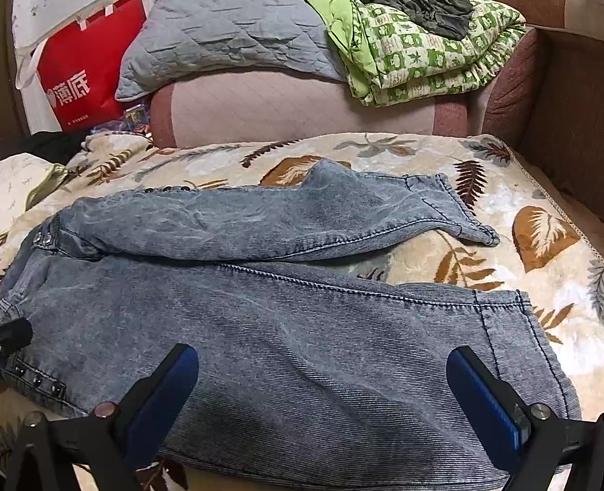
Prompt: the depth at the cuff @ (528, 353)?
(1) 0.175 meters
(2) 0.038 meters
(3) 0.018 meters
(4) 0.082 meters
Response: 1

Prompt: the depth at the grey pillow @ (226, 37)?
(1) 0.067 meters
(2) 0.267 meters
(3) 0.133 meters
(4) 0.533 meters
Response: 4

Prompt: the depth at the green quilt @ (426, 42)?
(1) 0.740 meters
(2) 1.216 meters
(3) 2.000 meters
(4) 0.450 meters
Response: 4

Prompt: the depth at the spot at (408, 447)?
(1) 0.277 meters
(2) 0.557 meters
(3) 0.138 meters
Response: 3

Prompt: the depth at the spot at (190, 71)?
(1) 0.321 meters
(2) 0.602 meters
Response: 2

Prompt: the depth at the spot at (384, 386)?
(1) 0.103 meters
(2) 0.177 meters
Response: 2

